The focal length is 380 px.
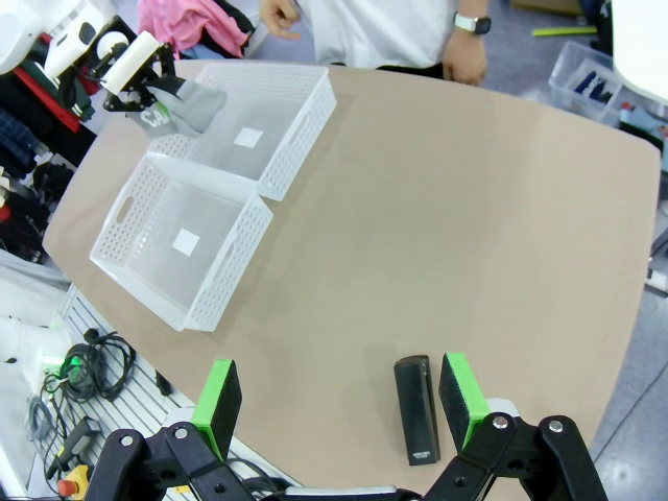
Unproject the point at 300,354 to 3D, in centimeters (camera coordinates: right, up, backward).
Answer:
(-4.3, -12.1, -46.3)

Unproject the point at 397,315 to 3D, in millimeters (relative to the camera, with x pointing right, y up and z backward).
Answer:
(73, -68, -439)

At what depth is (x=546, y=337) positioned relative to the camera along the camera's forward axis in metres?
0.370

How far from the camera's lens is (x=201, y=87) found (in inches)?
16.74

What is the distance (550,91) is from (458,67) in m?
1.183

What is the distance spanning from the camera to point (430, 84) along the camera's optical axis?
536 mm

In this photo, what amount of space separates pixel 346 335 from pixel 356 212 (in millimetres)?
164

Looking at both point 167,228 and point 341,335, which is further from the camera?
point 167,228

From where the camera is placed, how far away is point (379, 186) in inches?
19.92

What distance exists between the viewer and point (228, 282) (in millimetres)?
506

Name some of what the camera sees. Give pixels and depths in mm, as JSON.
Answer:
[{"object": "black stapler", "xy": [414, 408], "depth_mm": 356}, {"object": "grey pouch", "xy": [193, 102], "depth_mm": 426}]

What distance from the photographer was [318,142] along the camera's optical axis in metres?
0.569

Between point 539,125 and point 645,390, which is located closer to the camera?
point 539,125

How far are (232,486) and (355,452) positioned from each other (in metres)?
0.371

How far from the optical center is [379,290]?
17.99 inches

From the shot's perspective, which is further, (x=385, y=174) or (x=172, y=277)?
(x=172, y=277)

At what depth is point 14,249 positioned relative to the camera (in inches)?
87.92

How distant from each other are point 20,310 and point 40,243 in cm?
116.1
